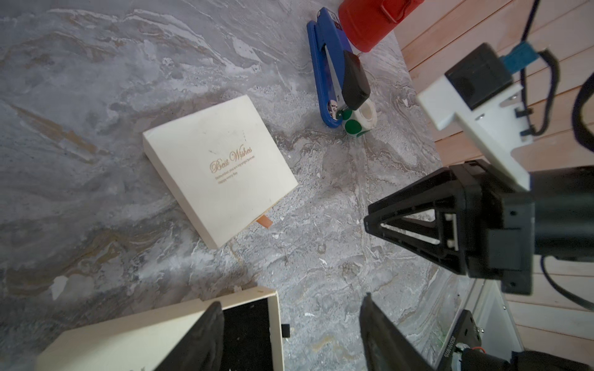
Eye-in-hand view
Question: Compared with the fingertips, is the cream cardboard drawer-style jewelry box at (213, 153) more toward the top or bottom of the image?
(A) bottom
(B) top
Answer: B

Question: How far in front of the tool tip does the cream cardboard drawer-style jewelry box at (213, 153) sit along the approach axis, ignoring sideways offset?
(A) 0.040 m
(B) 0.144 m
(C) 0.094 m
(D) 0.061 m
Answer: C

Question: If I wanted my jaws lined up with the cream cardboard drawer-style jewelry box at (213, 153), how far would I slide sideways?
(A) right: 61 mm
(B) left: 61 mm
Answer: B

